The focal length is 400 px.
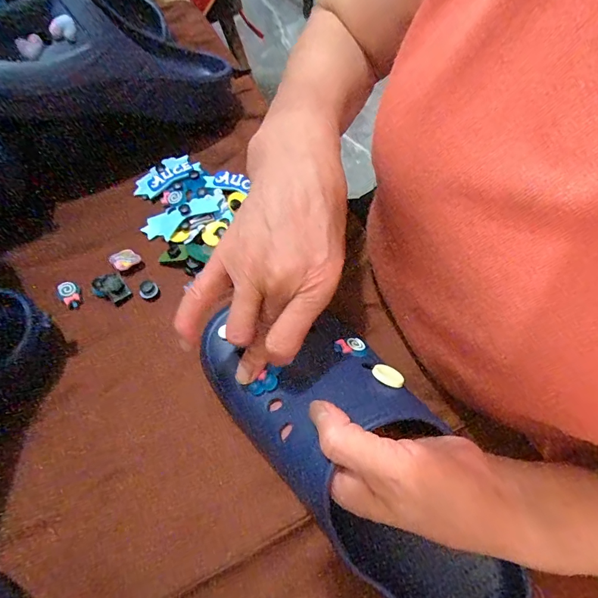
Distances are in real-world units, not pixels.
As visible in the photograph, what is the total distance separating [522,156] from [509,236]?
35 millimetres

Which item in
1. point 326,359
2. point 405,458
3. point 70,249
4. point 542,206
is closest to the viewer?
point 542,206

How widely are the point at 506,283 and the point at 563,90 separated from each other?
84 mm

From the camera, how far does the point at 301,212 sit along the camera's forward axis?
0.22 m

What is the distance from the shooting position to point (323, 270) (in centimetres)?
21.5

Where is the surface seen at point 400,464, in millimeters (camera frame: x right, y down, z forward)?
(49, 80, 193)

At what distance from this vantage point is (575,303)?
17.3 cm

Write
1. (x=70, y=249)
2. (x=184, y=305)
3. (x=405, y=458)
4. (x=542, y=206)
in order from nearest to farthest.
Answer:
(x=542, y=206), (x=405, y=458), (x=184, y=305), (x=70, y=249)

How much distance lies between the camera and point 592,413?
0.19 metres

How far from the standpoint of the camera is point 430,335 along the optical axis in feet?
0.91

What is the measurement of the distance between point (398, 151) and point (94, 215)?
30.6cm

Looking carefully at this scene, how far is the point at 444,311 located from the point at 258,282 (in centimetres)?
11.6

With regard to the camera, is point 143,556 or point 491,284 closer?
point 491,284

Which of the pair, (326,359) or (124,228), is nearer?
(326,359)

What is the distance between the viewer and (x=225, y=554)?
10.70 inches

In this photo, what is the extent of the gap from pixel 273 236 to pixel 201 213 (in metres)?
0.18

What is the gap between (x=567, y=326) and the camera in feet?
0.58

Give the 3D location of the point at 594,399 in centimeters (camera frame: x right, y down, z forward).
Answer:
(13.6, 4.6, 18.5)

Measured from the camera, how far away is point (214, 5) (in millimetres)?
823

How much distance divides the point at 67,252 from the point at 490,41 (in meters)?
0.37

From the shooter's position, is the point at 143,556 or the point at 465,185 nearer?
the point at 465,185

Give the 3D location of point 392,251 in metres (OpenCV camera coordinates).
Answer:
(0.065, -0.033, 0.280)

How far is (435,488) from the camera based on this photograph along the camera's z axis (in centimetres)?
19.0
